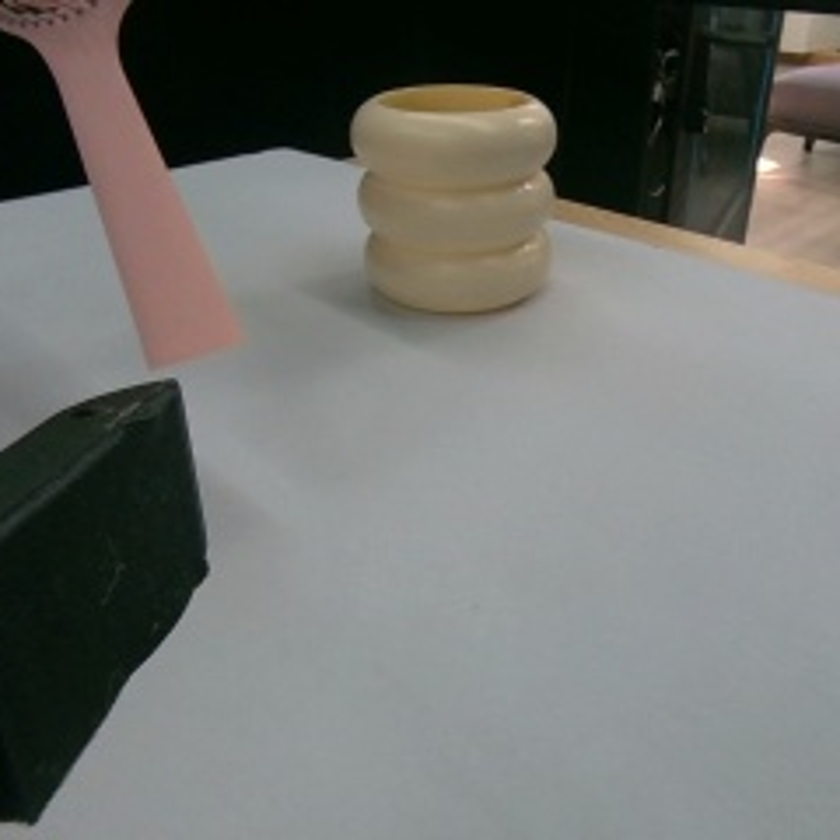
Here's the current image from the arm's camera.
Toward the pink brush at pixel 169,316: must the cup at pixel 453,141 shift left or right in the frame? left
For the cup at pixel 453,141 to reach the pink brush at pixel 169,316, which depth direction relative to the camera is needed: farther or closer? closer
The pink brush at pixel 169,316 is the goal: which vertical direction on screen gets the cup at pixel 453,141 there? down
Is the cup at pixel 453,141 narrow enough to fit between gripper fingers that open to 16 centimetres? yes
